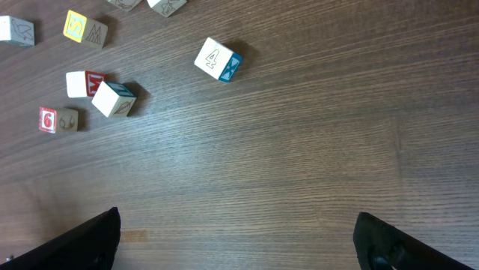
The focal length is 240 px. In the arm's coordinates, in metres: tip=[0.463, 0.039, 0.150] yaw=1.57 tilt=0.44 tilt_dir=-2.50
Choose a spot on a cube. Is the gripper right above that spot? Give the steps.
Cube: at (17, 33)
Going straight down, the gripper lands at: (281, 156)
Gap right in the picture ≈ -0.346 m
Gap up in the picture ≈ 0.149 m
Picture right, in the arm's axes = (cos(yaw), sin(yaw)) = (cos(1.57), sin(1.57)) = (0.001, 1.000)
Picture up, in the arm's axes = (-sin(yaw), cos(yaw)) = (-1.000, 0.001)
Move = gap right × picture right + gap up × picture up = -0.346 × (0.001, 1.000) + 0.149 × (-1.000, 0.001) = (-0.149, -0.346) m
New position = tip + move = (0.463, 0.039) + (-0.149, -0.346) = (0.314, -0.307) m
Distance to move = √((-0.149)² + (-0.346)²) = 0.377 m
Lined up (within 0.02 m)? 0.377 ≥ 0.02, so no
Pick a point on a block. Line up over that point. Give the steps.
Block: at (218, 61)
Going straight down, the gripper lands at: (281, 156)
Gap right in the picture ≈ -0.057 m
Gap up in the picture ≈ 0.093 m
Picture right, in the arm's axes = (cos(yaw), sin(yaw)) = (cos(1.57), sin(1.57)) = (0.001, 1.000)
Picture up, in the arm's axes = (-sin(yaw), cos(yaw)) = (-1.000, 0.001)
Move = gap right × picture right + gap up × picture up = -0.057 × (0.001, 1.000) + 0.093 × (-1.000, 0.001) = (-0.093, -0.057) m
New position = tip + move = (0.463, 0.039) + (-0.093, -0.057) = (0.370, -0.018) m
Distance to move = √((-0.093)² + (-0.057)²) = 0.109 m
Lined up before moving (within 0.02 m)? 0.109 ≥ 0.02, so no
